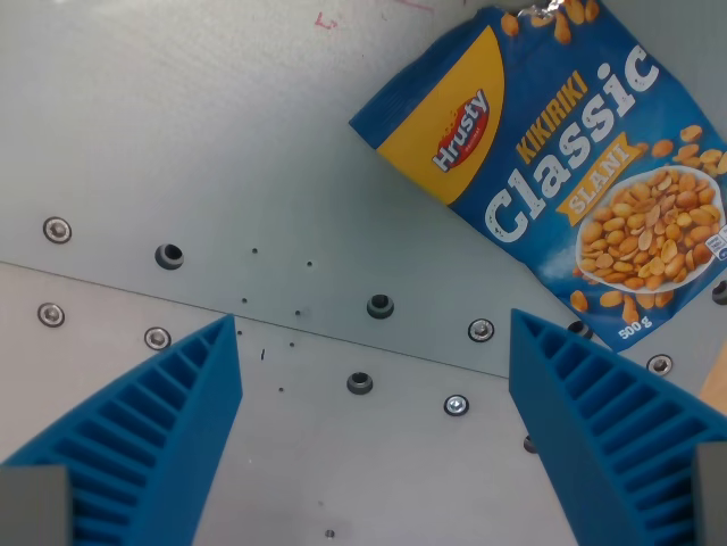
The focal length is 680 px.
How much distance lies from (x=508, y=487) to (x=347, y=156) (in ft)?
0.77

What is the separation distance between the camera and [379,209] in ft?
1.19

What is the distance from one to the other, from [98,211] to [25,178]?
3.8cm

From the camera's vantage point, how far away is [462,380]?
40.6 centimetres

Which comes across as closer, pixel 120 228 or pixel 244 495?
pixel 120 228

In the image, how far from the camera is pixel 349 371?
40.2cm

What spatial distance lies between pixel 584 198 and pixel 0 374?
0.34 meters

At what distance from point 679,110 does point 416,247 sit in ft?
0.47

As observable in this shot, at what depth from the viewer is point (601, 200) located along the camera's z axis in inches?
13.51

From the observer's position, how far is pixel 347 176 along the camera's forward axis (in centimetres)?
35.5

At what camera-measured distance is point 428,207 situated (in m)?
0.36

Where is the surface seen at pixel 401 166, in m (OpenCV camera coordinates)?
(0.017, -0.056, 0.335)

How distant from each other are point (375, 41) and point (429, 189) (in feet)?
0.25

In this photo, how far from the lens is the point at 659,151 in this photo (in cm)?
32.9

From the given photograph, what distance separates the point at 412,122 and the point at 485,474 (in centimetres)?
23.0

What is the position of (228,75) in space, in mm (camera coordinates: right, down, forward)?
(-67, -99, 334)

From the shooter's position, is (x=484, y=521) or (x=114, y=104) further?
(x=484, y=521)

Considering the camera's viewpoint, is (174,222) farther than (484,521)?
No

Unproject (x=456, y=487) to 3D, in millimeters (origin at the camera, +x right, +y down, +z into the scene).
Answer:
(56, 131, 437)

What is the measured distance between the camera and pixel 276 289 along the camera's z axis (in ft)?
1.25

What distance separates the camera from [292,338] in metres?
0.39
